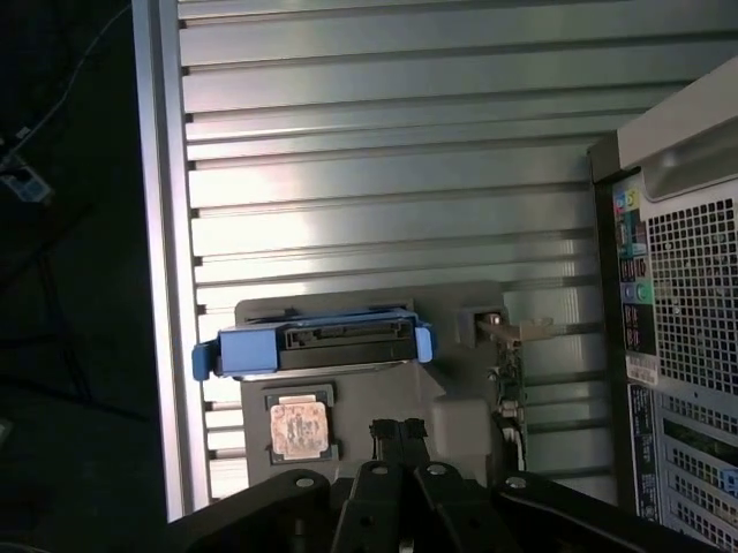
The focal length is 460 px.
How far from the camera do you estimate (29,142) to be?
1.21 metres

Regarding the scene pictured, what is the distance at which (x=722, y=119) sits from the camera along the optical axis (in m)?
0.23

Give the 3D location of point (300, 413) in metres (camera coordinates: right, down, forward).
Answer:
(-0.052, 0.101, 0.351)

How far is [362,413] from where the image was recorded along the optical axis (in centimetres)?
36.4

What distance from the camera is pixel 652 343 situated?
1.063ft

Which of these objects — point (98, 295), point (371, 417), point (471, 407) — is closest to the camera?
point (471, 407)

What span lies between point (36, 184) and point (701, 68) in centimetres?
143.0

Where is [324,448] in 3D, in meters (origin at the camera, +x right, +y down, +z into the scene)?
(-0.033, 0.129, 0.350)

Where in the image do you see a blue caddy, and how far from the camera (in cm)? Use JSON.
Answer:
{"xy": [311, 346], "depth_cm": 21.8}

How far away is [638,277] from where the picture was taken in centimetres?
33.4

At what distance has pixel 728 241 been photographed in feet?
0.82

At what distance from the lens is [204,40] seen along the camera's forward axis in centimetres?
37.6

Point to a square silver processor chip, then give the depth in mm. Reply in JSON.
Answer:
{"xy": [300, 425], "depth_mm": 350}

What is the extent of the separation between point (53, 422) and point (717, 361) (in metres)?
1.45

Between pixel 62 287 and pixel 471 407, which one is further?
pixel 62 287

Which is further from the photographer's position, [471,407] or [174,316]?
[174,316]

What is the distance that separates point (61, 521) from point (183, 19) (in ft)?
4.54

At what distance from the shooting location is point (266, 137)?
37.6 cm

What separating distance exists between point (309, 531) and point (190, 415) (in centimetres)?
30.9
